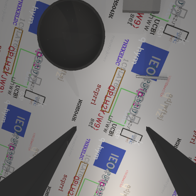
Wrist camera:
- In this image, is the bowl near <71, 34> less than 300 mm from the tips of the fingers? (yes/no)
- Yes.
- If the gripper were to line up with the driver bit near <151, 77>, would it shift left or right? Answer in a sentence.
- Horizontally, the driver bit near <151, 77> is offset from the gripper to the right.
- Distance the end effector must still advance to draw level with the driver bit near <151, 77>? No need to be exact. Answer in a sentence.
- Looking down the gripper's axis, the fingertips are behind the driver bit near <151, 77> by 0.04 m.
